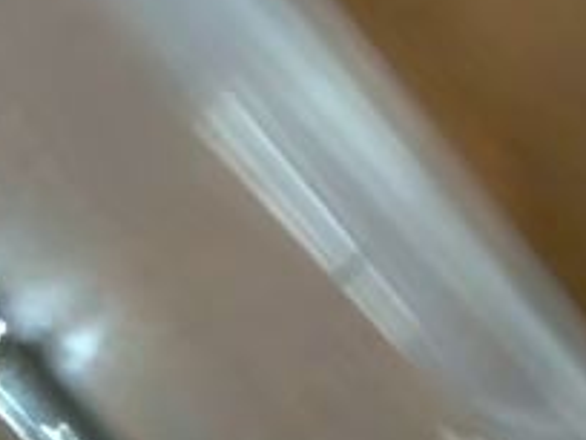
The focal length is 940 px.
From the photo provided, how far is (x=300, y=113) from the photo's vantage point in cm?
34.5

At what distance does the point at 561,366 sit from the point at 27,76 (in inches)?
8.46

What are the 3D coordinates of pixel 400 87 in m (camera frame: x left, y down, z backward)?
(-0.041, -0.048, -0.351)

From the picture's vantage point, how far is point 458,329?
33.5cm

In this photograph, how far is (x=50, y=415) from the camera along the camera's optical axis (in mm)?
317

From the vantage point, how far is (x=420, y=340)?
33.3cm

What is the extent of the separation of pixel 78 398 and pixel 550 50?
0.21m

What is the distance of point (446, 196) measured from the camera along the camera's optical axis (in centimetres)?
34.4

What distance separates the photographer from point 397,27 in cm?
35.5

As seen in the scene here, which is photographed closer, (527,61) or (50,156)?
(50,156)

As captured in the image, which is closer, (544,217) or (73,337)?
(73,337)

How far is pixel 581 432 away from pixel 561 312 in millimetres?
46

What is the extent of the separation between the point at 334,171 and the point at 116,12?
9.3 cm

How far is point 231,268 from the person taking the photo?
0.33 metres

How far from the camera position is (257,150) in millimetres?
341

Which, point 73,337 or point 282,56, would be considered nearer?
point 73,337

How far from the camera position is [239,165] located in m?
0.34

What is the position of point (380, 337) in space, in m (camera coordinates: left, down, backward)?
(-0.032, 0.042, -0.332)

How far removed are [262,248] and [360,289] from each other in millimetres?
37

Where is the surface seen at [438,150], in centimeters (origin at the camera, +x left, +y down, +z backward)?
(-5.5, -2.5, -34.8)

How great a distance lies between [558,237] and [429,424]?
0.09 metres
